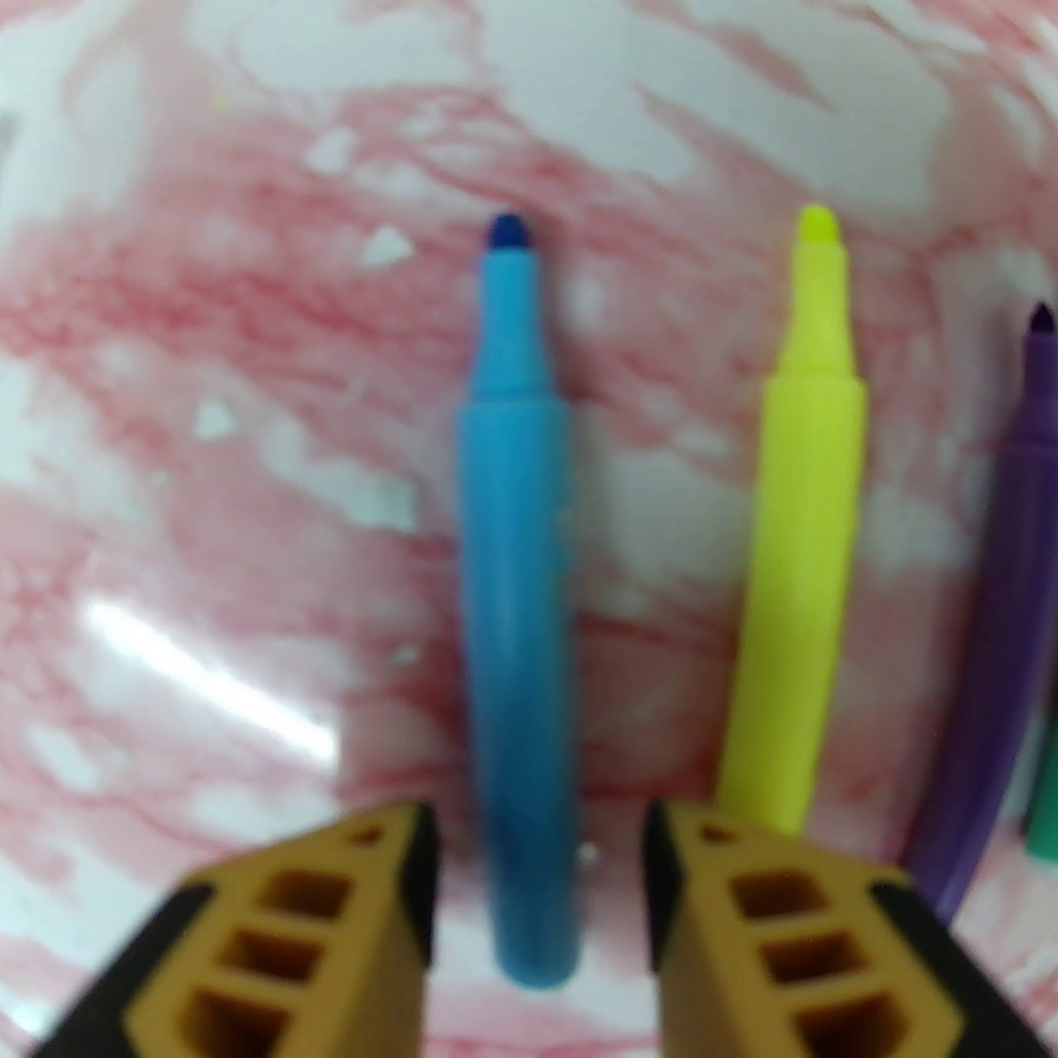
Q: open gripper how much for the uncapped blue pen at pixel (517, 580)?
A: It's about 1.3 centimetres across.
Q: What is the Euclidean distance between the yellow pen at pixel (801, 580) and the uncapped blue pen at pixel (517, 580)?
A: My estimate is 3.8 centimetres.
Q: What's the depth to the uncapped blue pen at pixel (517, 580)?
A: It's roughly 8.5 centimetres from the lens.
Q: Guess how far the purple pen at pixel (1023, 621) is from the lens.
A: The camera is 9.2 centimetres from the purple pen at pixel (1023, 621).
